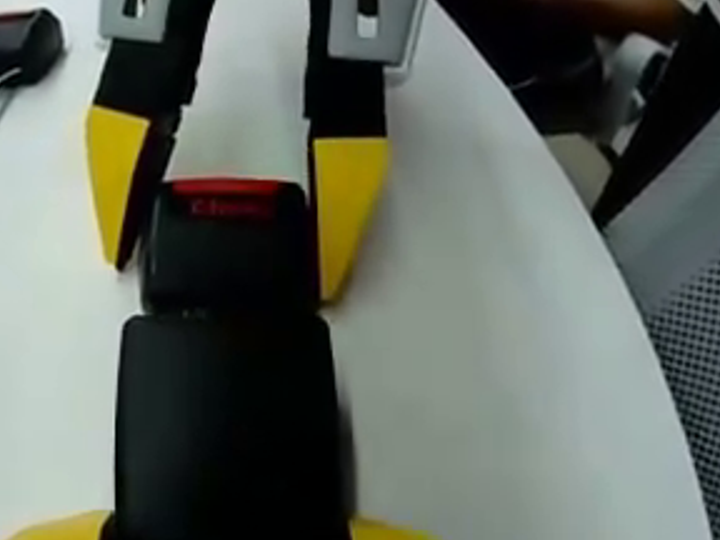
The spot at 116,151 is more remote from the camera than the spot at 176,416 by 0.043 meters.
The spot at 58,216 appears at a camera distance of 0.167 meters.
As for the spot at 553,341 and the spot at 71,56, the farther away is the spot at 71,56.
